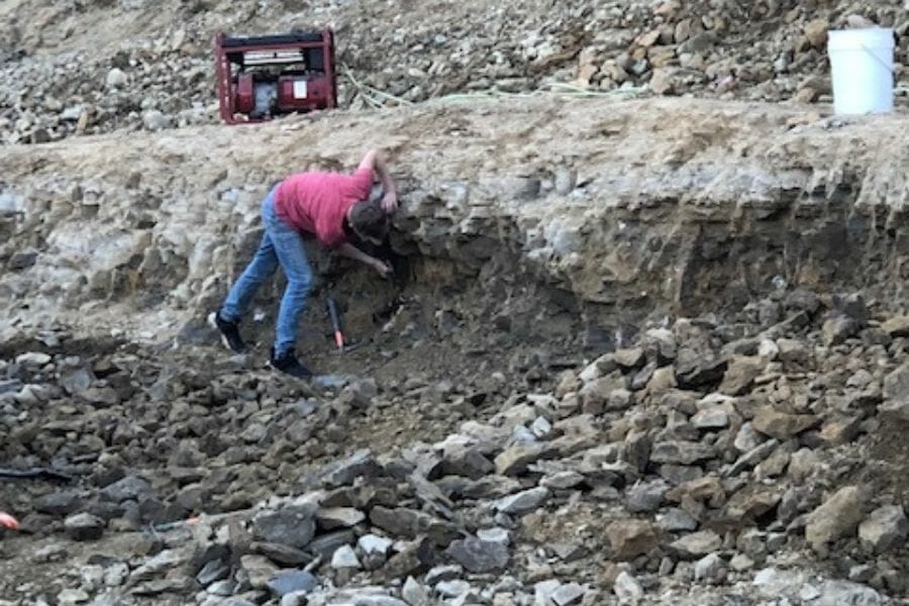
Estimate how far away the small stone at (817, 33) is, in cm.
1123.4
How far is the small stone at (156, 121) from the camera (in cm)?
1341.4
